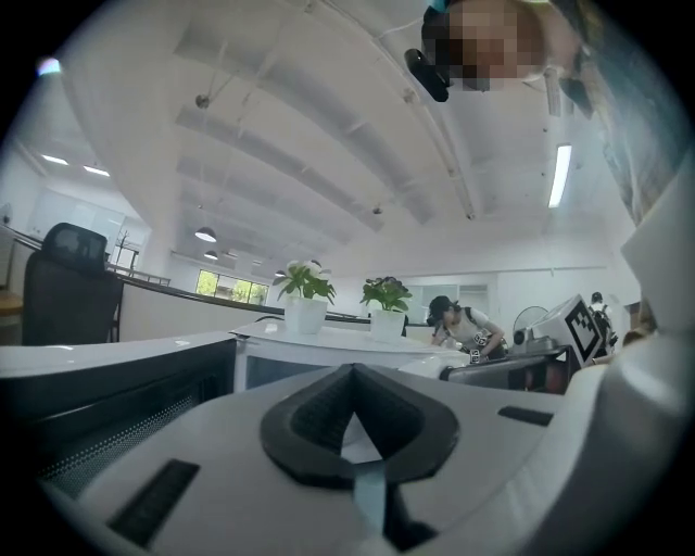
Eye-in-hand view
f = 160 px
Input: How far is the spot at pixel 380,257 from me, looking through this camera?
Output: Approx. 447.7 centimeters
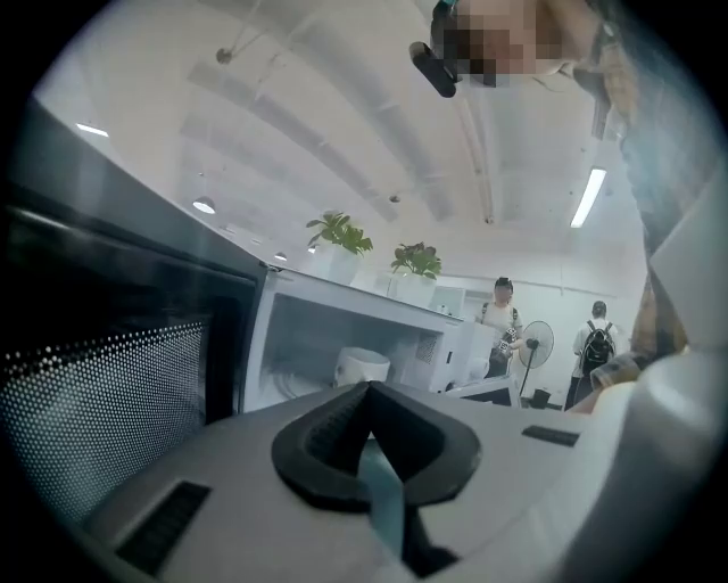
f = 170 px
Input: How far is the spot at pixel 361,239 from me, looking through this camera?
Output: Approx. 31.1 centimeters
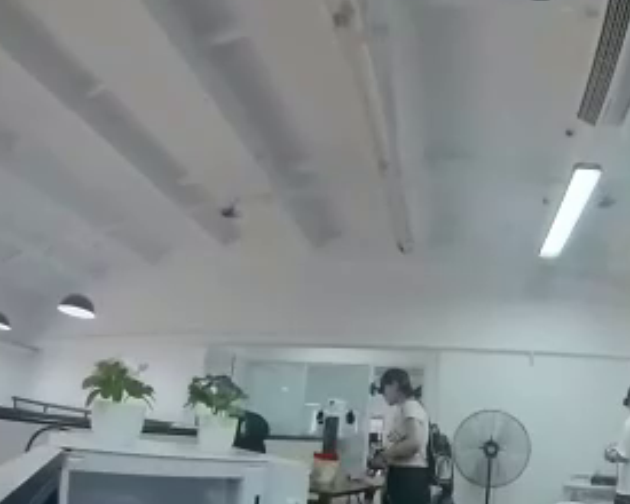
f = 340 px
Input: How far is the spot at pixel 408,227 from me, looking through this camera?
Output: Approx. 377.9 centimeters
